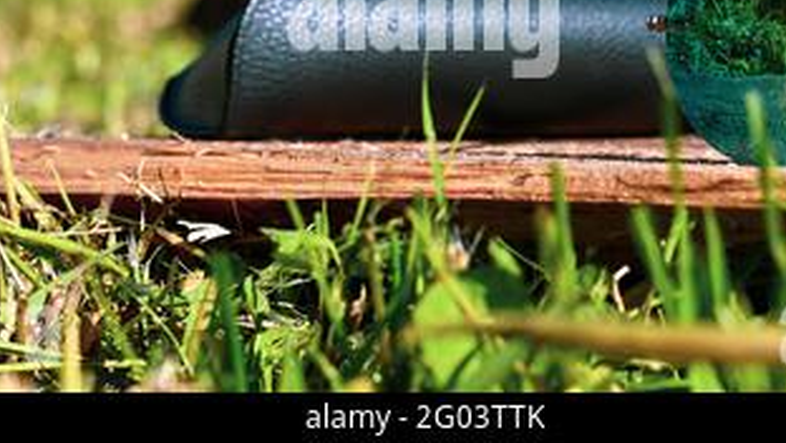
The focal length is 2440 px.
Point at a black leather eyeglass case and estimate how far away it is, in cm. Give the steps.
Pixel: (454, 71)
Edges: (167, 86), (661, 41)
Span in the image = √((661 − 167)² + (86 − 41)²) = 496 px
Physical span ≈ 12.5 cm
Distance = focal length × physical span / span in the image = 2440 × 12.5 / 496 = 61.5 cm
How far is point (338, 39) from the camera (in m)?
0.611
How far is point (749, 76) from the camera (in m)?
0.549
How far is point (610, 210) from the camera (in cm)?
52.5
